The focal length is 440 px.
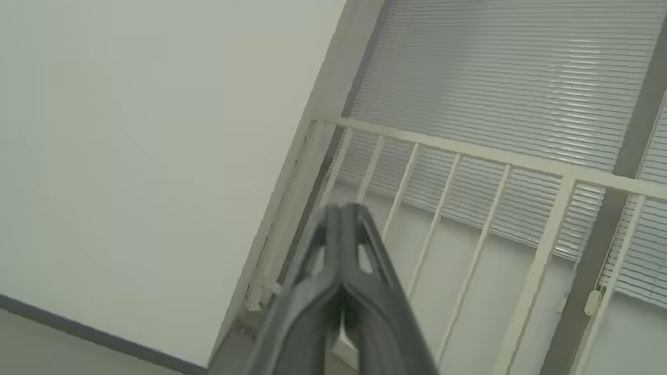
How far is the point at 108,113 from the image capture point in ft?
4.132

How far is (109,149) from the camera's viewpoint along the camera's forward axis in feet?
4.178

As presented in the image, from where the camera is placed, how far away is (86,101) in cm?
124.0

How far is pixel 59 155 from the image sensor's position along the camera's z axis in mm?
1242

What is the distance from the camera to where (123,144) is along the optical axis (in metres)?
1.281

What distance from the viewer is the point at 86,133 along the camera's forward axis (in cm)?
125.2

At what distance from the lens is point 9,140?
1203 mm
